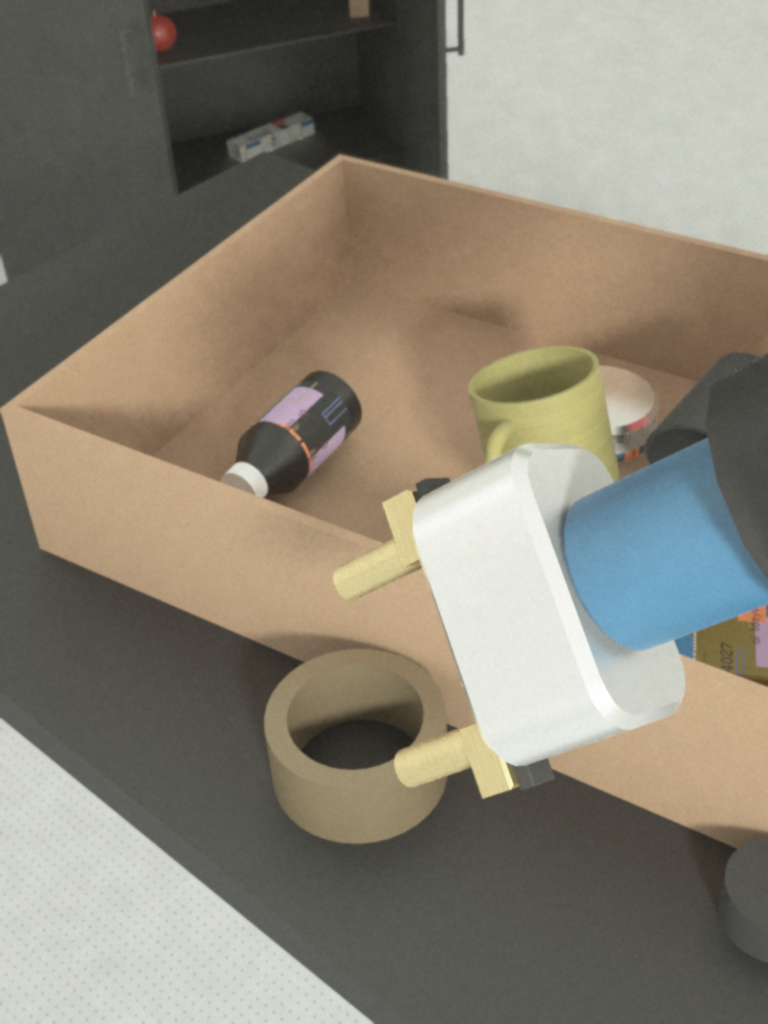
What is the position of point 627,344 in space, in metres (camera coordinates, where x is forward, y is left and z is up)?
(1.056, -0.192, 0.132)

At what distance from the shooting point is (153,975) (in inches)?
65.57

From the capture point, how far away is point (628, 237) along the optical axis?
0.998 metres

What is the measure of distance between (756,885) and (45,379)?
53.2 centimetres

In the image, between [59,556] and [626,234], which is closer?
[59,556]

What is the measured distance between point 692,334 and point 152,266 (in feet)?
1.629

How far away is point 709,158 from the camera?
3.267 metres

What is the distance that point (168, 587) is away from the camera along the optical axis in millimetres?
872

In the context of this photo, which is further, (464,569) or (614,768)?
(614,768)

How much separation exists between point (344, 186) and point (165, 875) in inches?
40.71

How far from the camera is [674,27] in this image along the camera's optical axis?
12.810 feet

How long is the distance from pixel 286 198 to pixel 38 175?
4.905 ft

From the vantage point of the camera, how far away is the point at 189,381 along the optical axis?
1.011 m

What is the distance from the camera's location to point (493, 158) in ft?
10.890

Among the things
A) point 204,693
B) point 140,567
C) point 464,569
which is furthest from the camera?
point 140,567

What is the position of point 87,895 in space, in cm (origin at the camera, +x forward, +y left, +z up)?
(175.8, 38.9, -50.3)

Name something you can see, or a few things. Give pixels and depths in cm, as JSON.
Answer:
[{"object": "bottle", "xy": [295, 436], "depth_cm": 93.2}]

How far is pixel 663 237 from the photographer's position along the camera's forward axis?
38.67 inches
